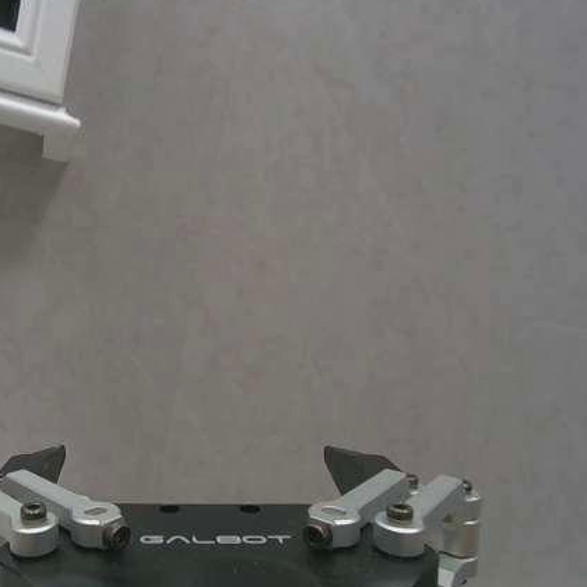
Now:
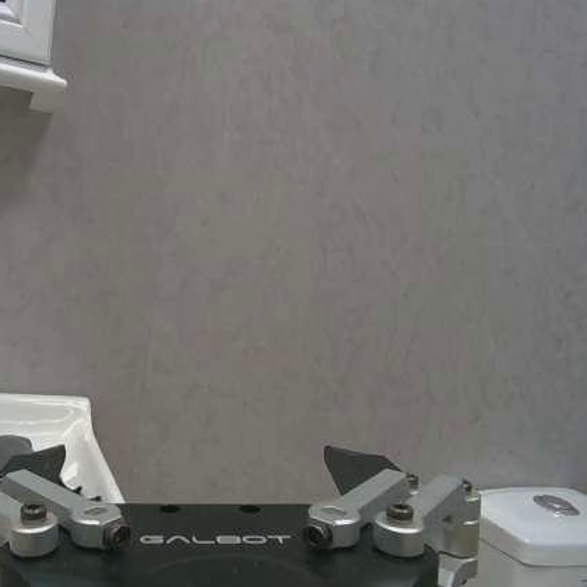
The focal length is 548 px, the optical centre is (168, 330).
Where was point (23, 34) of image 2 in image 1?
[33, 68]
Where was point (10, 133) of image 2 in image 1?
[18, 183]
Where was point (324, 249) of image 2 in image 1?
[380, 330]
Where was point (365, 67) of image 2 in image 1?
[429, 126]
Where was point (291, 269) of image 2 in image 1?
[340, 351]
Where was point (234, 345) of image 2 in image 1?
[269, 440]
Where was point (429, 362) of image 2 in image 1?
[506, 470]
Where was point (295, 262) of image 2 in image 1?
[345, 343]
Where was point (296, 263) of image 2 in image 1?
[347, 345]
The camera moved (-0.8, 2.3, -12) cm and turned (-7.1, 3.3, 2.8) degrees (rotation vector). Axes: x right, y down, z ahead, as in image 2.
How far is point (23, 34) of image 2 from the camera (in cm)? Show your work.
Same point in image 1: (33, 68)
Lens distortion: small
With the camera's turn undone = (33, 68) rotated by (7.1, -3.3, -2.8) degrees = (-28, -18)
Disparity in y = -18 − 34 = -52 px
Pixels from centre = -18 − 330 = -348 px
Depth = (focal length × move down − pixels from centre × move ahead) / disparity = (548 × 2.3 − (-348) × (-12)) / (-52) = (1260.4 − 4176) / (-52) = -2915.6 / (-52) = 56.1 cm
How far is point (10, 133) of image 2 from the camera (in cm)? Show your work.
Same point in image 1: (18, 183)
Lens distortion: small
With the camera's turn undone = (18, 183) rotated by (7.1, -3.3, -2.8) degrees = (-33, 113)
Disparity in x = -33 − 10 = -43 px
Pixels from centre = -33 − 168 = -201 px
Depth = (focal length × move right − pixels from centre × move ahead) / disparity = (548 × (-0.8) − (-201) × (-12)) / (-43) = (-438.4 − 2412) / (-43) = -2850.4 / (-43) = 66.3 cm
